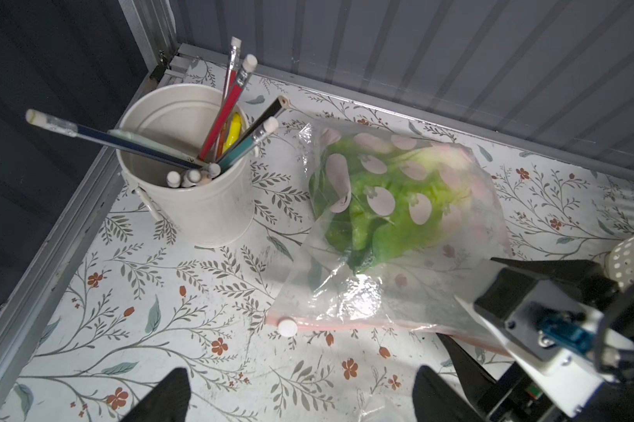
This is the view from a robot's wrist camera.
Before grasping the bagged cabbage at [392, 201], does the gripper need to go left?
Nope.

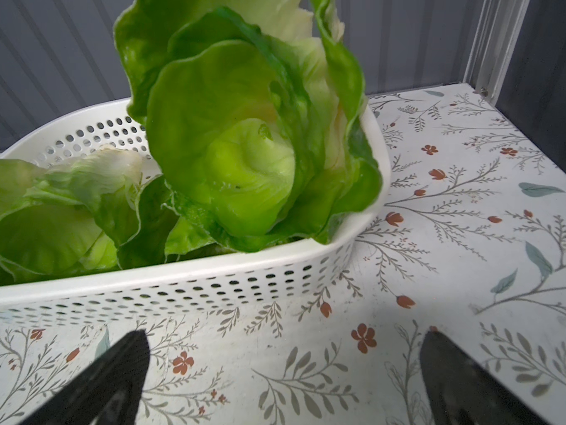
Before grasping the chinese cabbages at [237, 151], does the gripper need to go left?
Yep.

